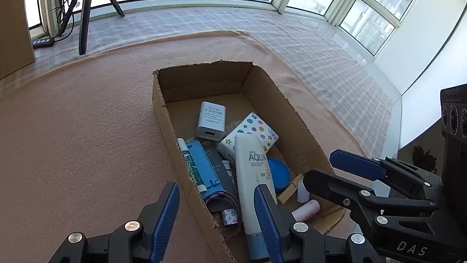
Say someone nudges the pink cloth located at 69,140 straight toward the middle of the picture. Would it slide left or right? Right.
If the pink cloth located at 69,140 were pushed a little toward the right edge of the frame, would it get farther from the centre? No.
